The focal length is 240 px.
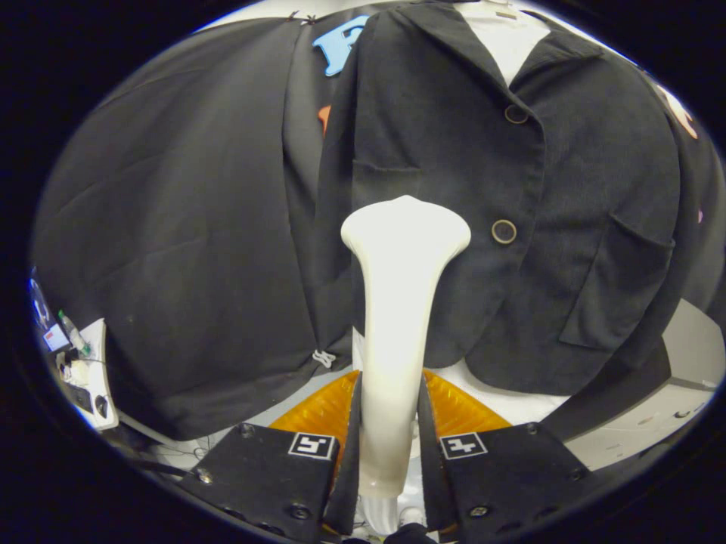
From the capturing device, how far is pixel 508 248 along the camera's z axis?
177 mm

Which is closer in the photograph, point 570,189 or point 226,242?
point 570,189

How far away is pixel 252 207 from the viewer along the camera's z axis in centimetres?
74.1

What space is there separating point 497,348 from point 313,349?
46.21 inches

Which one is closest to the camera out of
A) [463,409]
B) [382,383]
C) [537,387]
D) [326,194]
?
[463,409]

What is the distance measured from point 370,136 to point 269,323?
96.4 centimetres

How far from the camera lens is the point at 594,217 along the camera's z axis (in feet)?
0.412

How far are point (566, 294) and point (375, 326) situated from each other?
17.8 cm

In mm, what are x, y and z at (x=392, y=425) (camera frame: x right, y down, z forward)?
(11, 88, 97)

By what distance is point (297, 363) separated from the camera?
1.195 metres

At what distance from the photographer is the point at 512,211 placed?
6.54 inches

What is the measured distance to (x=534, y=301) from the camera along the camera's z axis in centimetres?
18.4

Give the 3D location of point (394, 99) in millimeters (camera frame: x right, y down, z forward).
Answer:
(23, -198, 181)

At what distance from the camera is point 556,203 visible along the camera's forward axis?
14.3cm

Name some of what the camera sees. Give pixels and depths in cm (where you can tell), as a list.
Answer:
- white garment steamer (402,302): 13.1 cm
- patch pocket (614,287)
- dark corduroy jacket (507,189): 16.2 cm
- small cluttered stand (82,363)

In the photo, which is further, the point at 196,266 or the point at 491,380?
the point at 196,266

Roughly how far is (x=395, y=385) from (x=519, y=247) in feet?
0.519

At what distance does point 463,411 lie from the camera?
0.083 metres
